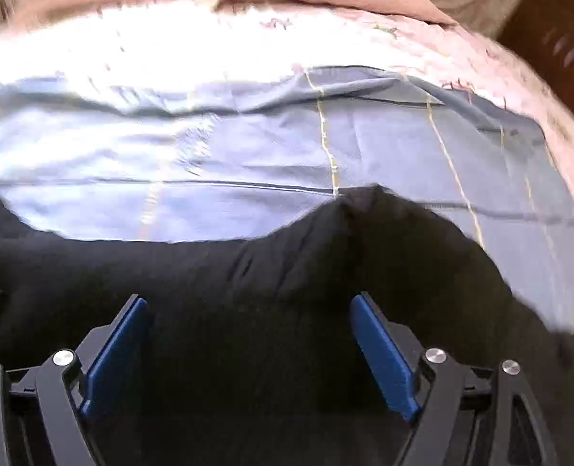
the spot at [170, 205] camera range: 228 millimeters.
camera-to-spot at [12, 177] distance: 204 millimeters.
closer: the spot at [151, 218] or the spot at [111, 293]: The spot at [111, 293].
